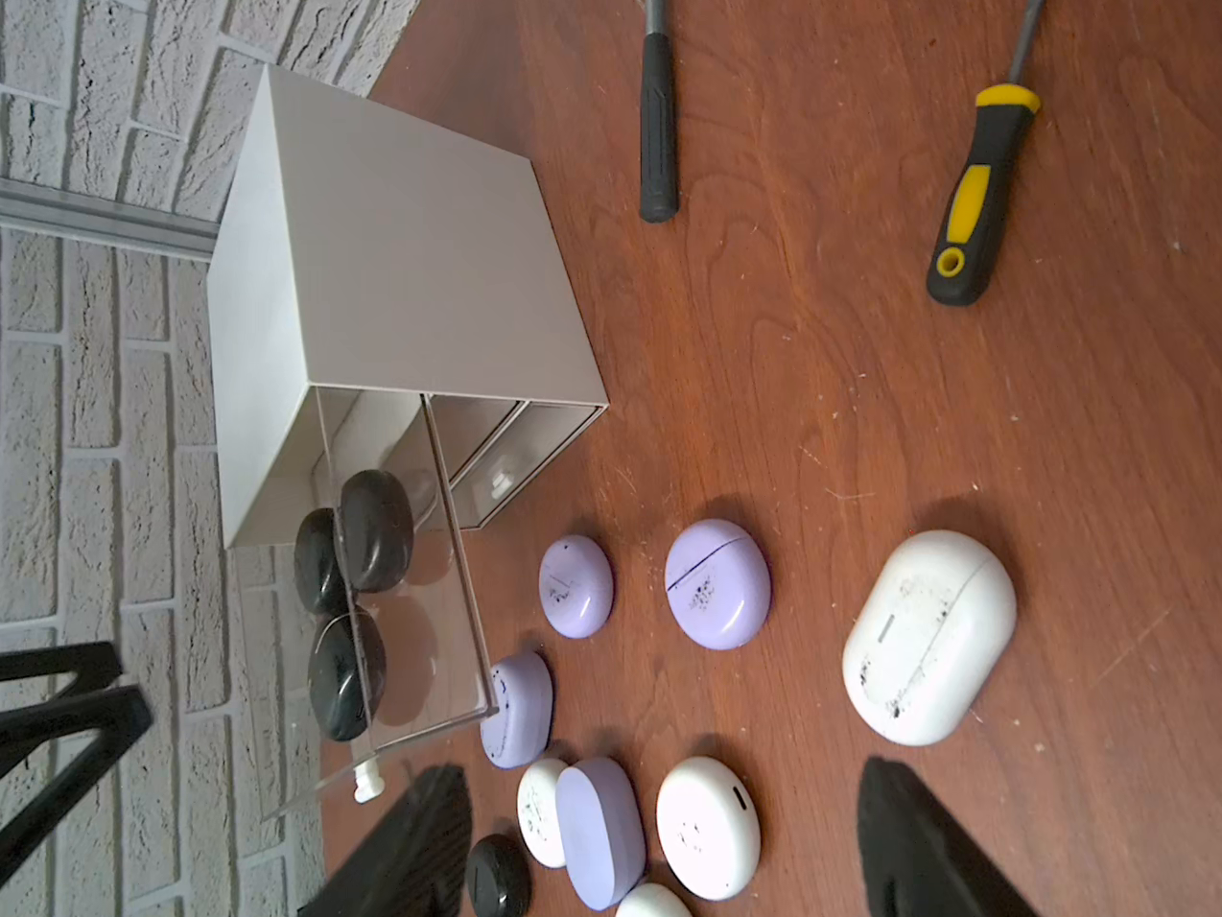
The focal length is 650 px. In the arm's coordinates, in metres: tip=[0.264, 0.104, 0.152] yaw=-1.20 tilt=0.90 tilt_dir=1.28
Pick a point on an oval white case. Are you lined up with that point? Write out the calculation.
Oval white case: at (928, 636)
Spot straight below the gripper: (984, 641)
Error right in the image ≈ -0.014 m
Error up in the image ≈ 0.000 m
Image right, in the arm's axes = (cos(yaw), sin(yaw)) = (cos(-1.20), sin(-1.20)) = (0.362, -0.932)
Image up, in the arm's axes = (-sin(yaw), cos(yaw)) = (0.932, 0.362)
Move = error right × image right + error up × image up = -0.014 × (0.362, -0.932) + 0.000 × (0.932, 0.362) = (-0.005, 0.013) m
Goal = tip + move = (0.264, 0.104) + (-0.005, 0.013) = (0.259, 0.117) m
Length of the move = √((-0.005)² + 0.013²) = 0.014 m
Lined up (within 0.02 m)? 0.014 < 0.02, so yes
